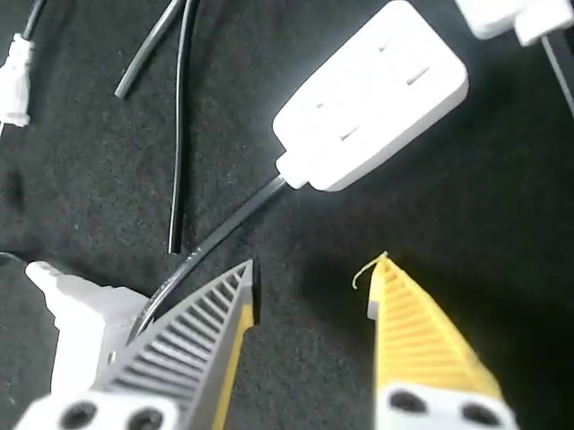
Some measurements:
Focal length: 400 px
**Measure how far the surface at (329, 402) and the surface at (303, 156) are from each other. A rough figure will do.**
0.09 m

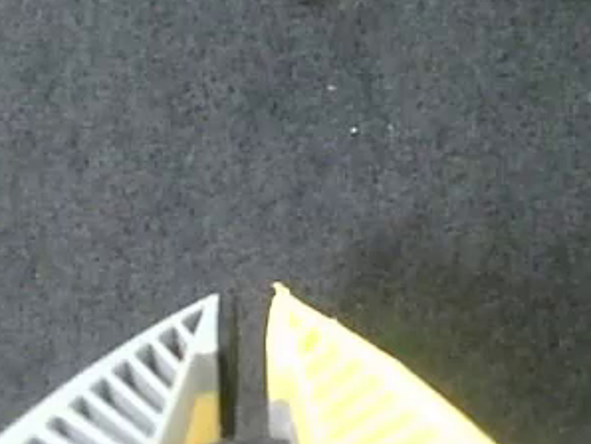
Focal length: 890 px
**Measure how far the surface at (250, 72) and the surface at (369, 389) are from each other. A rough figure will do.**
0.10 m

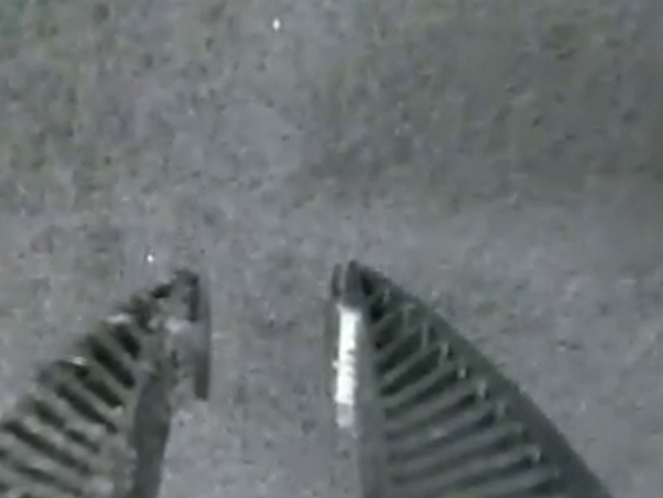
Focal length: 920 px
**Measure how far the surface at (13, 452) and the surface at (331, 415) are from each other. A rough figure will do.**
0.07 m

